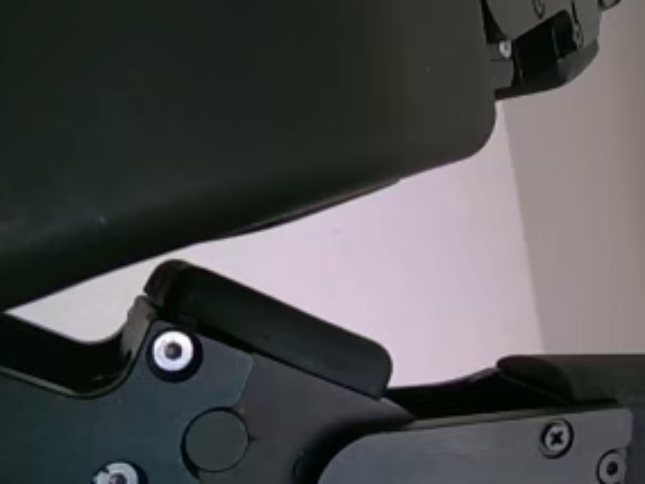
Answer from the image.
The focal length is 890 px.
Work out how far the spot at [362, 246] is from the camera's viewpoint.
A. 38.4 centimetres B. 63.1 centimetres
A.
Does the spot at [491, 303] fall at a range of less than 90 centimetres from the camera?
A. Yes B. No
A.
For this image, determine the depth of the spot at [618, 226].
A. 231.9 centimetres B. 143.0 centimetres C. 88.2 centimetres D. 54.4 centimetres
D.
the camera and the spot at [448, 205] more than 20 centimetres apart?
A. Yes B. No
A.
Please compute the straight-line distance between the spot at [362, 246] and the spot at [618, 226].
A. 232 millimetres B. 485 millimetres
A.
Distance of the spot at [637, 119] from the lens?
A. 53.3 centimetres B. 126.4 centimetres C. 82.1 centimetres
A.
